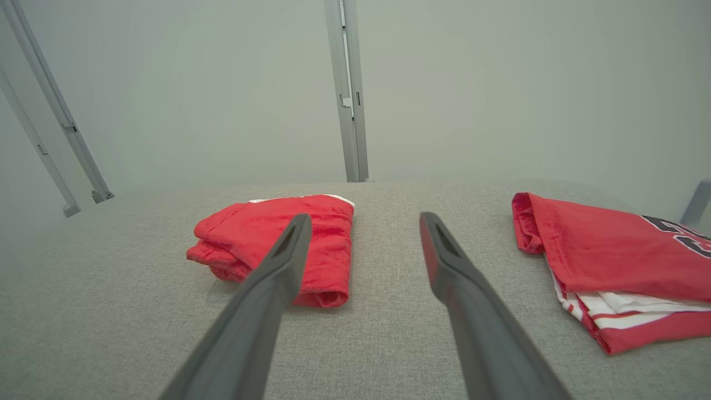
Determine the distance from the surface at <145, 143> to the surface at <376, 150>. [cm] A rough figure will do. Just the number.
82
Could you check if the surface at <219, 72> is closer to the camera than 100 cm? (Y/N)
Y
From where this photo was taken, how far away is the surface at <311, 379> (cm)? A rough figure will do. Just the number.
22
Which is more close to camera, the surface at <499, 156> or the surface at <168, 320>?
surface at <168, 320>
